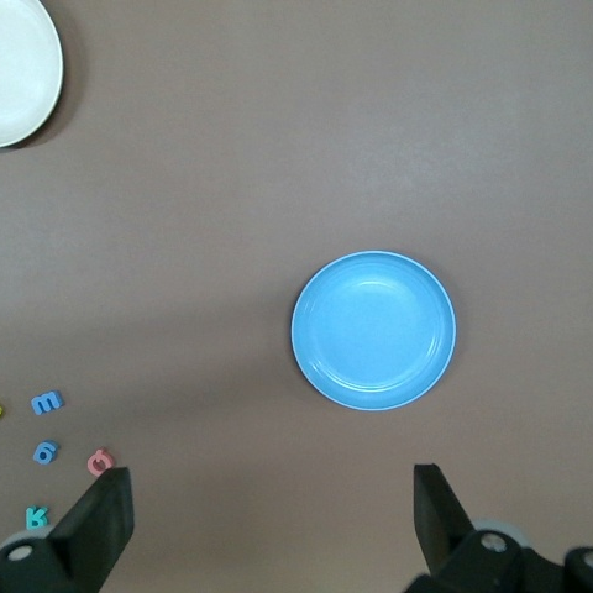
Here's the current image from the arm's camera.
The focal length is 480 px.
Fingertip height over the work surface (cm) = 44.0
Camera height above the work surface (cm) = 59.2
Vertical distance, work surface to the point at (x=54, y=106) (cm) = 1.9
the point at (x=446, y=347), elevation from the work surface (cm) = 2.0
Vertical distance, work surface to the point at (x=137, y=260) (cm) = 0.0
